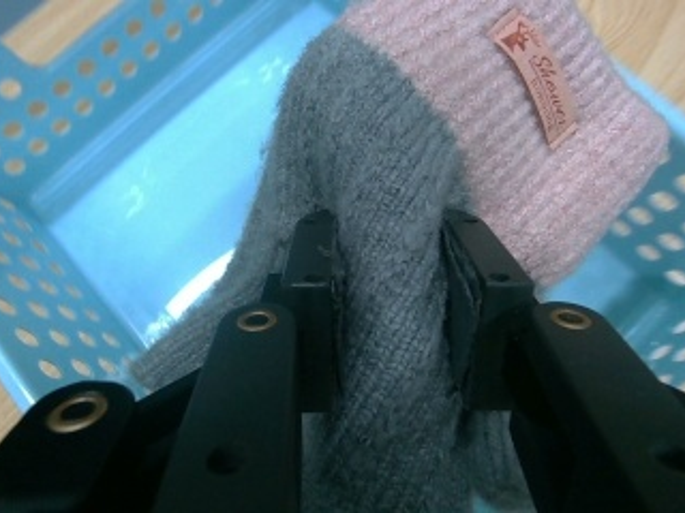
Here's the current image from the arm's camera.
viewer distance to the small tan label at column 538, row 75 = 12.1 centimetres
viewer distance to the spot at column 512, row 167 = 11.8 centimetres
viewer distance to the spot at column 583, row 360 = 6.4 centimetres
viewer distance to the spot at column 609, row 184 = 12.2 centimetres
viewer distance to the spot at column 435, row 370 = 9.3 centimetres
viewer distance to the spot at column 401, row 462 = 9.3 centimetres
